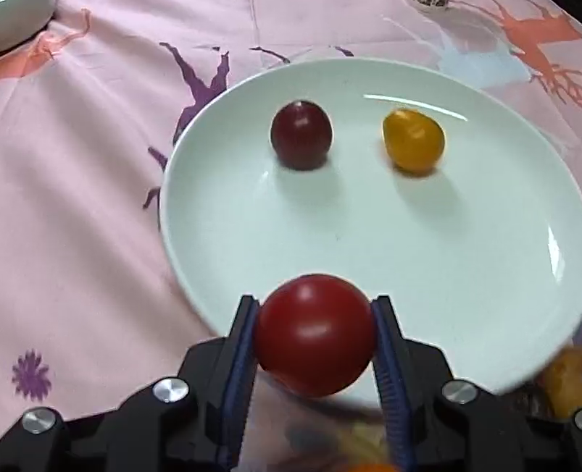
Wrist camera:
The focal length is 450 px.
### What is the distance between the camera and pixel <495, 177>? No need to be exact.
approx. 29 centimeters

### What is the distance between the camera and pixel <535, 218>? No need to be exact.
approx. 26 centimeters

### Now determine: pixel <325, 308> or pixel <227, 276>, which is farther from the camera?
pixel <227, 276>

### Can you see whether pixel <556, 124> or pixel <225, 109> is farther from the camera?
pixel <556, 124>

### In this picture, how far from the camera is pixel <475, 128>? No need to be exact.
approx. 30 centimeters

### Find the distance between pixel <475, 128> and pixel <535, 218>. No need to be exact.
approx. 8 centimeters

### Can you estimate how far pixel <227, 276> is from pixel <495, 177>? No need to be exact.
approx. 19 centimeters

